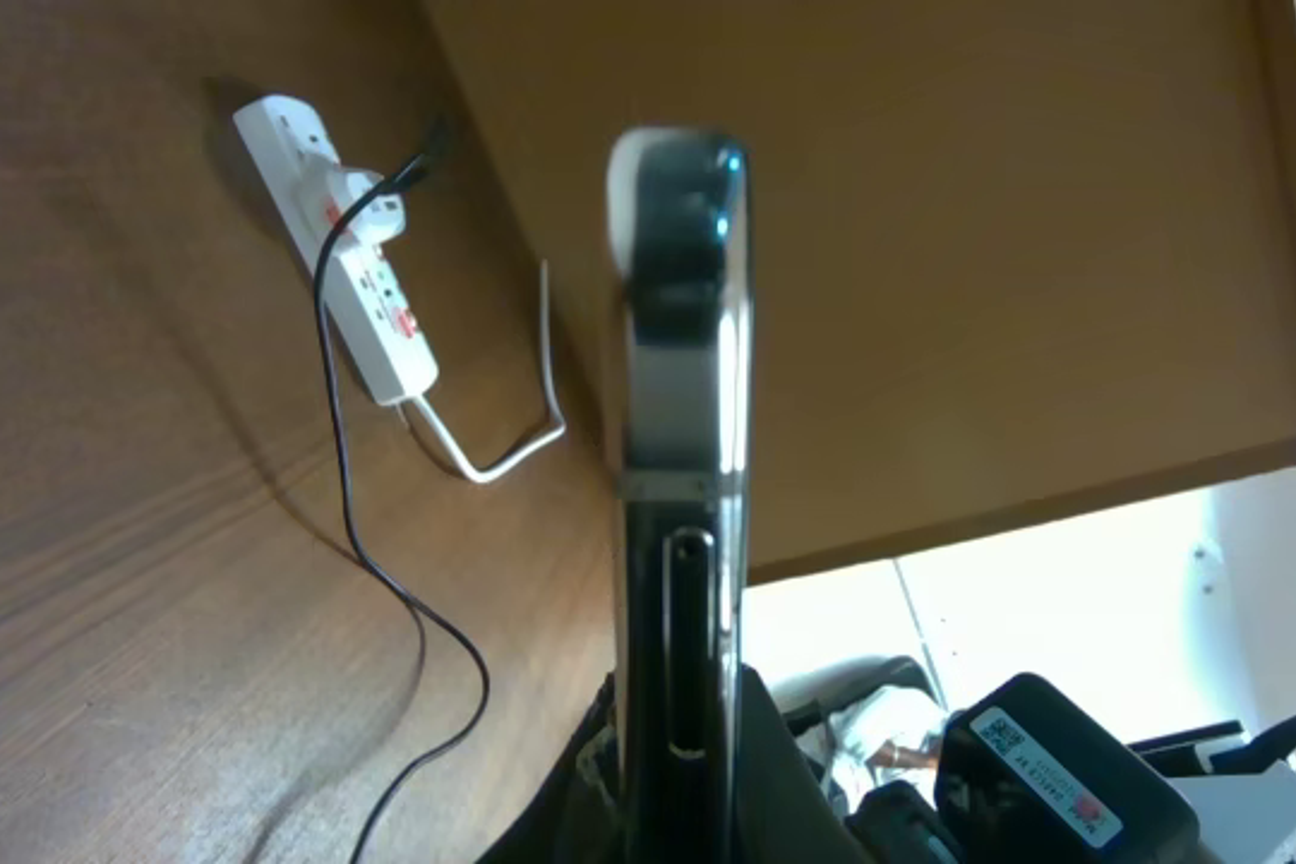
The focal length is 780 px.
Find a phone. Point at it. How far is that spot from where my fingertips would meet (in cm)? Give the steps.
Where the fingertips would meet: at (692, 708), depth ~ 9.5 cm
Phone: at (680, 370), depth ~ 6.0 cm
Ahead = object depth - fingertip depth = 6.0 - 9.5 = -3.5 cm
Right of the fingertips ~ -0.1 cm
Down from the fingertips ~ -3.8 cm
Straight-line distance = sqrt(ahead**2 + right**2 + down**2) = sqrt((-3.5)**2 + (-0.1)**2 + (-3.8)**2) = 5.2 cm
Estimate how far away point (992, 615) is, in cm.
221.3
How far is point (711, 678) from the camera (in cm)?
6.6
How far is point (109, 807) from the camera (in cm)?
29.0
